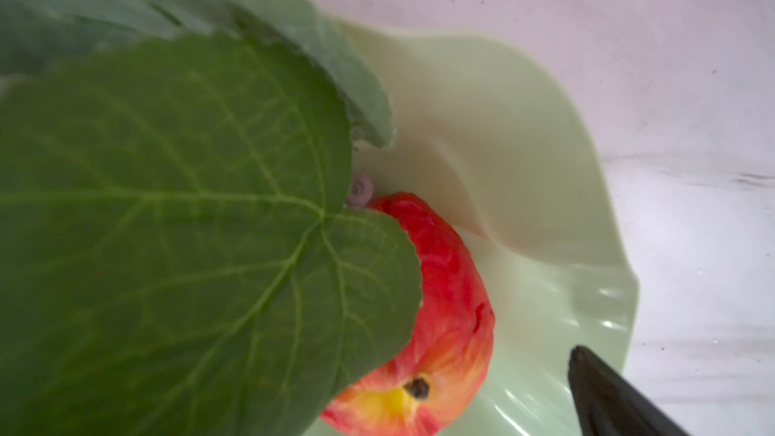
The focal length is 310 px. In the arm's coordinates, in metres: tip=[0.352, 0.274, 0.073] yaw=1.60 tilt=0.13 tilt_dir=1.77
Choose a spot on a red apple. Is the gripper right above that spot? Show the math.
Red apple: at (398, 406)
Going straight down, the gripper lands at: (412, 364)
Gap right in the image ≈ -0.005 m
Gap up in the image ≈ -0.006 m
Image right, in the arm's axes = (cos(yaw), sin(yaw)) = (cos(1.60), sin(1.60)) = (-0.029, 1.000)
Image up, in the arm's axes = (-sin(yaw), cos(yaw)) = (-1.000, -0.029)
Move = gap right * image right + gap up * image up = -0.005 * (-0.029, 1.000) + (-0.006) * (-1.000, -0.029) = (0.006, -0.005) m
Target = tip + move = (0.352, 0.274) + (0.006, -0.005) = (0.358, 0.269) m
Length of the move = sqrt(0.006^2 + (-0.005)^2) = 0.008 m
Lined up (within 0.02 m)? 0.008 < 0.02, so yes
